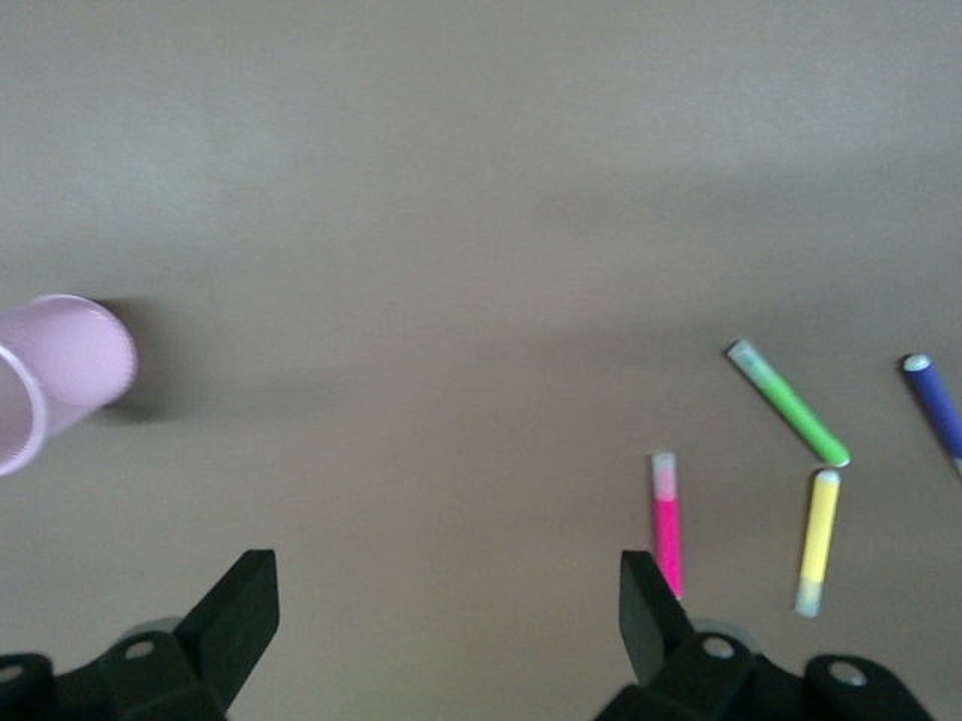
Robot self-check: advance 20 cm in gripper direction; still short of the blue marker at [920, 371]? (yes/no)
yes
State the up/down offset of the blue marker at [920, 371] from the gripper's pointing line in the gripper's frame.
up by 3.6 cm
Where does the pink cup at [68, 353] sit laterally compared with the fingertips?
left by 24.0 cm
What distance along the pointing axis separates the jaws from the pink cup at [68, 353]?
about 18.6 cm
how far up or down should you move the gripper, in its own frame, to line up on the pink cup at [68, 353]?
up by 5.4 cm
Is the tool tip left of the blue marker at [920, 371]? (yes/no)
yes
